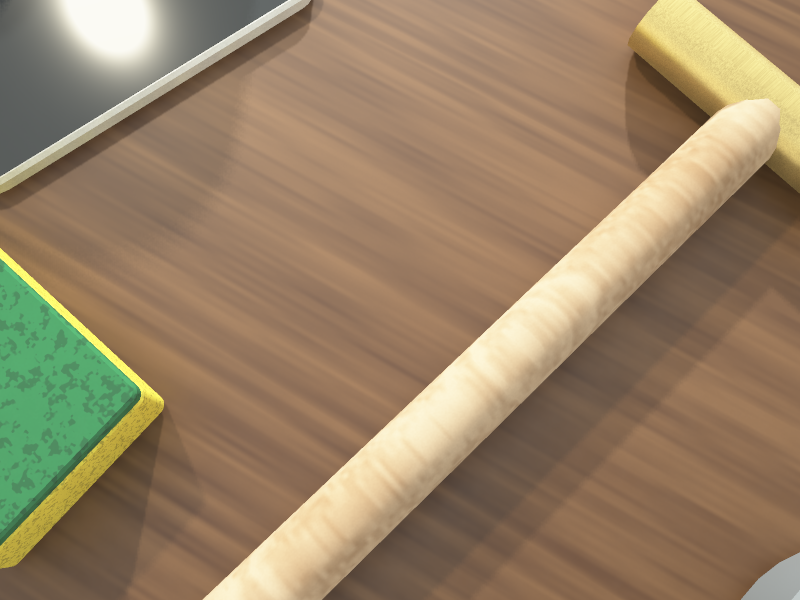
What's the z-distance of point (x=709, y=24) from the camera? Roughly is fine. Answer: The range from the camera to point (x=709, y=24) is 0.27m.
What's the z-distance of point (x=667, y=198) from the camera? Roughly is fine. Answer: The range from the camera to point (x=667, y=198) is 0.26m.
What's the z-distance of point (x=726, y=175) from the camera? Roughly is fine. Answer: The range from the camera to point (x=726, y=175) is 0.26m.
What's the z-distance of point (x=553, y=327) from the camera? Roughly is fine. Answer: The range from the camera to point (x=553, y=327) is 0.24m.
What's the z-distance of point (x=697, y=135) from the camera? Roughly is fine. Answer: The range from the camera to point (x=697, y=135) is 0.27m.
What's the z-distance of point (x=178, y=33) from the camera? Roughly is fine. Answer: The range from the camera to point (x=178, y=33) is 0.29m.
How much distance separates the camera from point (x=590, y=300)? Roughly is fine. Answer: The image puts point (x=590, y=300) at a depth of 0.25m.
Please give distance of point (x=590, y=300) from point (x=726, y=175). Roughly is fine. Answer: A straight line from point (x=590, y=300) to point (x=726, y=175) would be 0.07m long.
